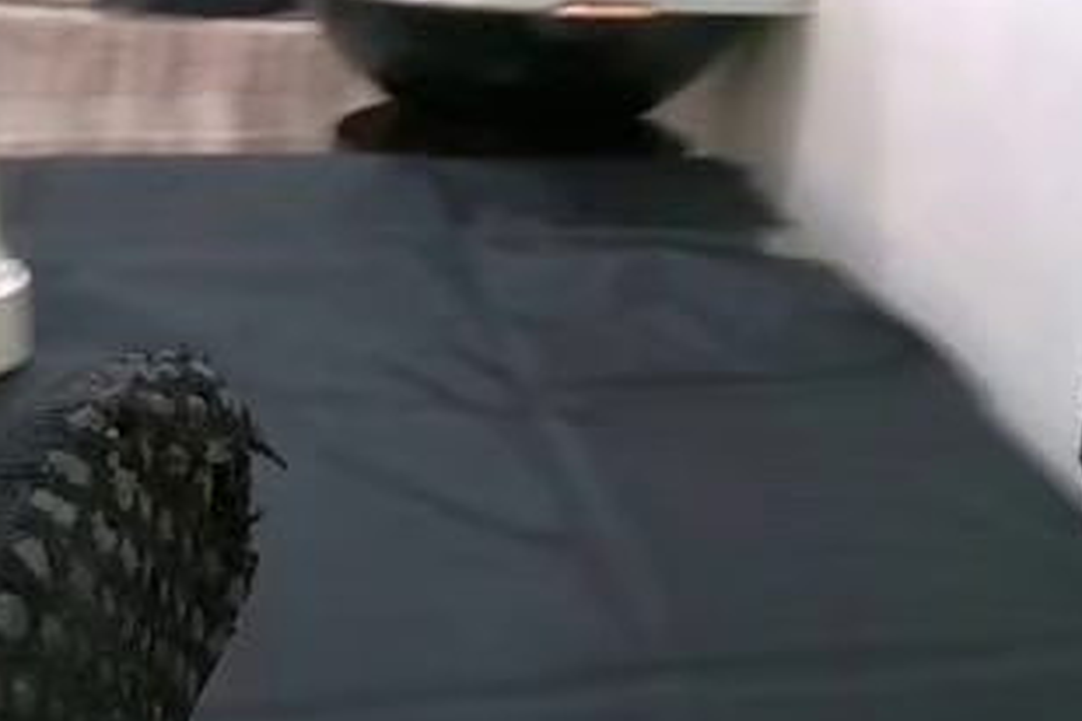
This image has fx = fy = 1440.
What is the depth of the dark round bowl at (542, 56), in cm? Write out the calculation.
True span ≈ 27.2 cm
Opposite edges: (308, 8), (685, 86)
Span in the image = √((685 − 308)² + (86 − 8)²) = 385 px
Distance = focal length × true span ÷ span in the image = 1440 × 27.2 ÷ 385 = 101.7 cm
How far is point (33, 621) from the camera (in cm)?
7.0
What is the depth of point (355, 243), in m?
0.76
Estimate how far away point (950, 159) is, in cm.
73.3
